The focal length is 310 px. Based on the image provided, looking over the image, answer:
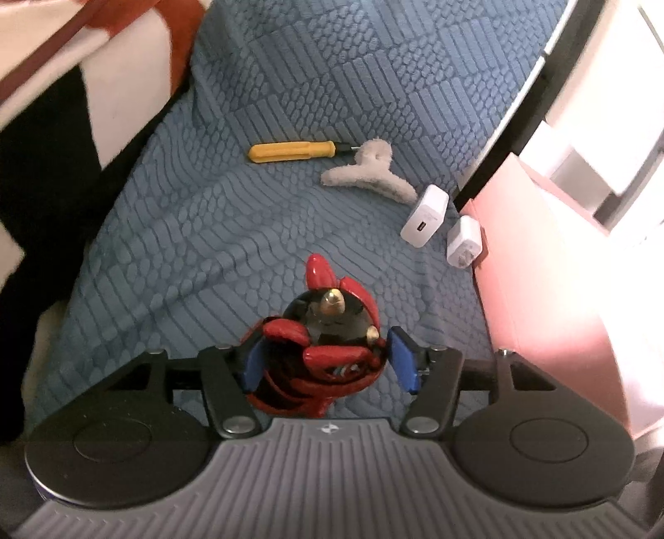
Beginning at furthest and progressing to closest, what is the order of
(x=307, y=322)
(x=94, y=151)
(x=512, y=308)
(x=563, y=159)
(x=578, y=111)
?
(x=563, y=159)
(x=578, y=111)
(x=512, y=308)
(x=94, y=151)
(x=307, y=322)

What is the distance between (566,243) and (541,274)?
0.04 metres

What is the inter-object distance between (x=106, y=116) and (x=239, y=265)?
0.521ft

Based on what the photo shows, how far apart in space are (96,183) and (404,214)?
31.8cm

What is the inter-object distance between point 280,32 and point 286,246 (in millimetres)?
218

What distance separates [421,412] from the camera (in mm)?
66

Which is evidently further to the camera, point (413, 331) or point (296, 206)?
point (296, 206)

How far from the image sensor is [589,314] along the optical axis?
0.19 meters

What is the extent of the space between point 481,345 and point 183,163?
0.34 m

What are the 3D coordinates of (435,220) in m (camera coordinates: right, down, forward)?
(0.101, -0.043, 0.312)

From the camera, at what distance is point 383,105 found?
32.3 centimetres

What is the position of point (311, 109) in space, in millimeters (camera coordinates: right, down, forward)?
(-29, -167, 316)

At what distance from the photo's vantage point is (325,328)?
14.0 centimetres

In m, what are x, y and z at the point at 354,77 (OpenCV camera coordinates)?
(0.018, -0.198, 0.297)

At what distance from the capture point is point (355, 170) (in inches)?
12.83

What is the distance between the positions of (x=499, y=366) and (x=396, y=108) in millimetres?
321

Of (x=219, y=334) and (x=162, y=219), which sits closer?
(x=219, y=334)

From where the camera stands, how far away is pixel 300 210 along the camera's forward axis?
0.970 ft

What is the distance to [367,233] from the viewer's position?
31.6cm

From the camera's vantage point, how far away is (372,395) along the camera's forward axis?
21.0 cm

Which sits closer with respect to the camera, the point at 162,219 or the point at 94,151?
the point at 94,151

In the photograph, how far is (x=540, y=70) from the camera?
0.29 m

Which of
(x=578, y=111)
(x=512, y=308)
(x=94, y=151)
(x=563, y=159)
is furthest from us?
(x=563, y=159)
